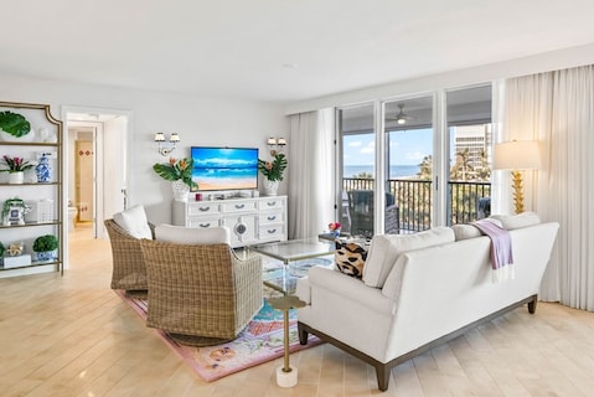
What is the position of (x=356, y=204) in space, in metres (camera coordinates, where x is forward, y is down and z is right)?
(6.37, 0.08, 0.91)

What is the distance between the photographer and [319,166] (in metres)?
6.76

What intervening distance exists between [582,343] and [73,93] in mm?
5975

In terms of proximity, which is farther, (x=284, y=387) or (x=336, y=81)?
(x=336, y=81)

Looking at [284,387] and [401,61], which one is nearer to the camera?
[284,387]

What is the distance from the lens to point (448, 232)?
110 inches

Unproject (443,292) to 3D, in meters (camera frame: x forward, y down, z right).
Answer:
(2.66, 0.59, 0.92)

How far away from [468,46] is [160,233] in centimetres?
315

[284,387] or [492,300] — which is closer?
[284,387]

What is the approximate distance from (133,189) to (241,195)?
1642 mm

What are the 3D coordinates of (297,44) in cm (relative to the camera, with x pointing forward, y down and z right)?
(364, -139, 0)

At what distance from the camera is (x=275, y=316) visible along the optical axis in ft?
12.0

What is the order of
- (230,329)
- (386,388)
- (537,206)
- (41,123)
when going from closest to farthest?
(386,388) → (230,329) → (537,206) → (41,123)

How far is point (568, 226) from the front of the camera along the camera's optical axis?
4010 millimetres

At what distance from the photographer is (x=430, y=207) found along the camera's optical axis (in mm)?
5266

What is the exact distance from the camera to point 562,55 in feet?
12.6

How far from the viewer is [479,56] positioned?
4114 millimetres

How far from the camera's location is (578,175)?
3903 mm

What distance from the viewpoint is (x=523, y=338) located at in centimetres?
328

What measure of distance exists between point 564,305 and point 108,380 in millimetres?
3982

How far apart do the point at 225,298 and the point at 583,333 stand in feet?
9.33

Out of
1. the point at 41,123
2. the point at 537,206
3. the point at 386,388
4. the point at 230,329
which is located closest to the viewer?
the point at 386,388

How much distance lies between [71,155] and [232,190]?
423 centimetres
